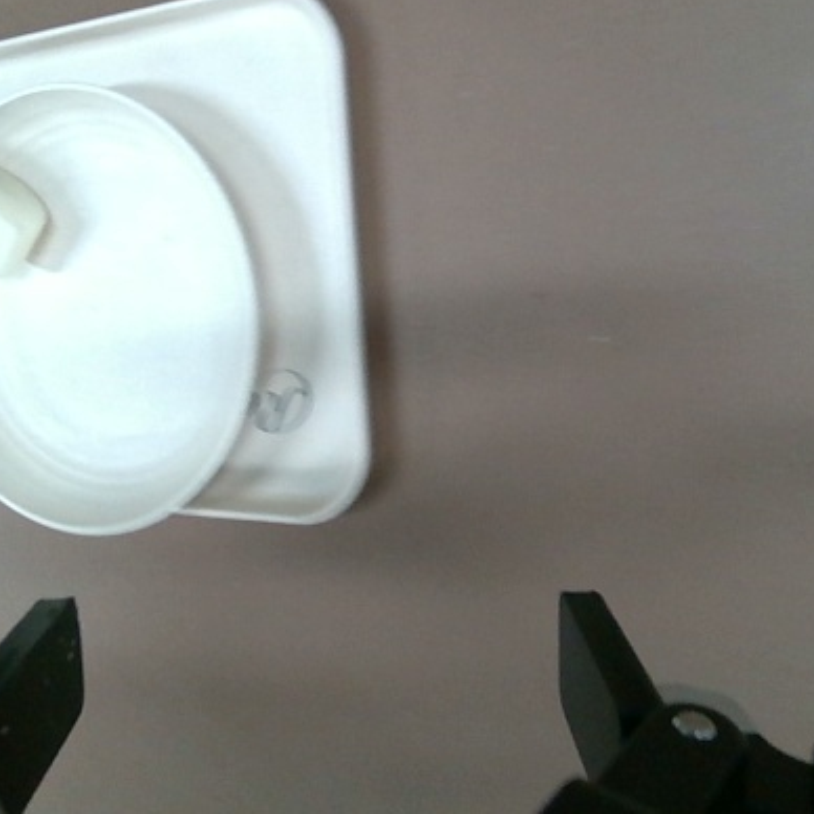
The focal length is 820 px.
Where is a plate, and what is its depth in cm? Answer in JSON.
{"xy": [87, 378], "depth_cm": 38.1}
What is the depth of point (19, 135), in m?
0.367
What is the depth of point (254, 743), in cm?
37.0
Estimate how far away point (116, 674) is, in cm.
39.9
